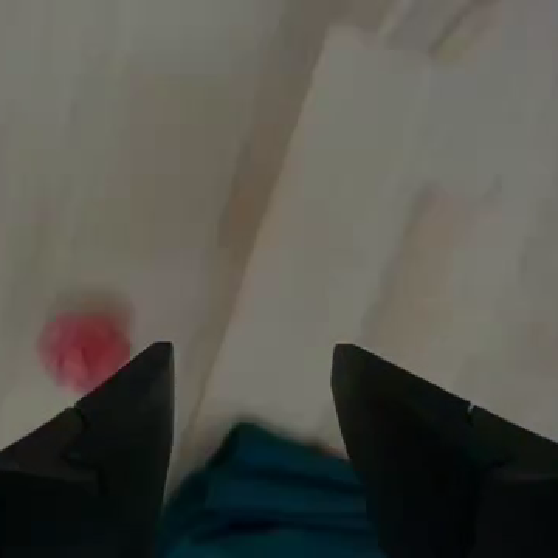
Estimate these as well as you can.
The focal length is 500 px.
Prompt: How far must I push the gripper forward so the fingertips line up with the loose red berry?
A: 0.096m B: 0.053m
Response: B

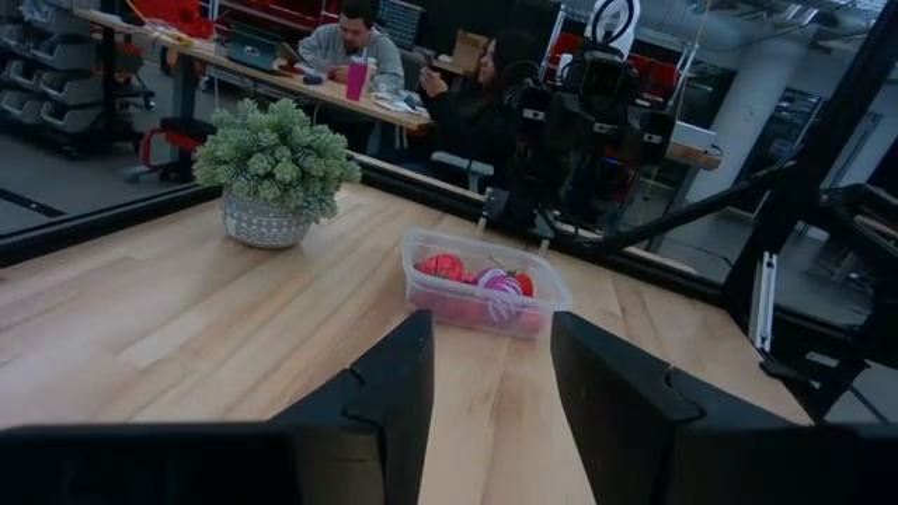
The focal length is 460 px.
Prompt: How far must I push the gripper forward so the fingertips line up with the purple-striped ball at (494, 282)?
A: 0.329m B: 0.162m
Response: A

